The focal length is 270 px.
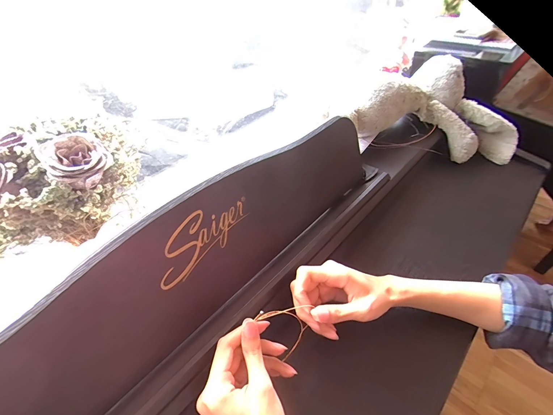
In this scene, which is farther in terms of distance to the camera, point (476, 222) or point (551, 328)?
point (476, 222)

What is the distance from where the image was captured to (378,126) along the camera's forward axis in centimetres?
52.9

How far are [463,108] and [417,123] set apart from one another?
0.097m

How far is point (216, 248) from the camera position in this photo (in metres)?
0.624

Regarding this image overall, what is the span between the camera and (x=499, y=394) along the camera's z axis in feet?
2.964

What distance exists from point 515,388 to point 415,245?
0.886m

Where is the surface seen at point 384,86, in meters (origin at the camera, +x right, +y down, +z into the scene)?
(0.202, -0.225, 0.510)

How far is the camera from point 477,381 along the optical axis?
0.926 meters

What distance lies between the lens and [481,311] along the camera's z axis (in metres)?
0.341

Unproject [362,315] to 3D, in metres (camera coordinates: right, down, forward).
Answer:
(0.092, 0.115, 0.293)

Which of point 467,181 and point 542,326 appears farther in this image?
point 467,181

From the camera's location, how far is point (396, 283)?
35.3 cm

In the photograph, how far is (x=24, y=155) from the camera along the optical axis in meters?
0.314

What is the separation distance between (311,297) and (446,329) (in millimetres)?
194

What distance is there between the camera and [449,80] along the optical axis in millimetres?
568

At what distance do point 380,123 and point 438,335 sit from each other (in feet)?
1.222

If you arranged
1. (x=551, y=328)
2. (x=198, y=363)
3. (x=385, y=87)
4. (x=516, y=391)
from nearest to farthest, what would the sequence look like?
(x=198, y=363) < (x=551, y=328) < (x=385, y=87) < (x=516, y=391)

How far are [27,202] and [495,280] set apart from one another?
1.894 ft

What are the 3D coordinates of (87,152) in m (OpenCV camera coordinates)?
(-0.223, -0.064, 0.323)

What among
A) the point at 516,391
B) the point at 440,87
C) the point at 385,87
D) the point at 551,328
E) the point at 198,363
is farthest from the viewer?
the point at 516,391

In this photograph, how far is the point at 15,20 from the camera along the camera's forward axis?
4.028 feet

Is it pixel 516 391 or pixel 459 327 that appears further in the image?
pixel 516 391

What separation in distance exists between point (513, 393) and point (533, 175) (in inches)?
30.74
